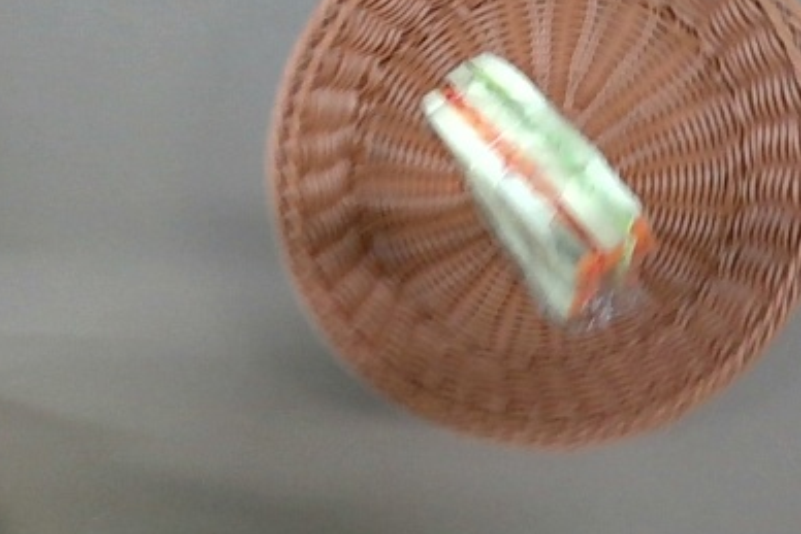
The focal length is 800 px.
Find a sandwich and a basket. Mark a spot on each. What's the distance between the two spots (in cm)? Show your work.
Sandwich: at (535, 182), depth ~ 36.6 cm
Basket: at (721, 77), depth ~ 43.5 cm
Offset across the image ~ 12.7 cm
Depth offset = 43.5 - 36.6 = 6.9 cm
Distance = sqrt(offset across the image**2 + depth offset**2) = sqrt(12.7**2 + 6.9**2) = 14.5 cm
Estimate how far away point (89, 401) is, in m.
0.52
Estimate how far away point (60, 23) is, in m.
0.45
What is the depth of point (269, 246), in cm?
48.1
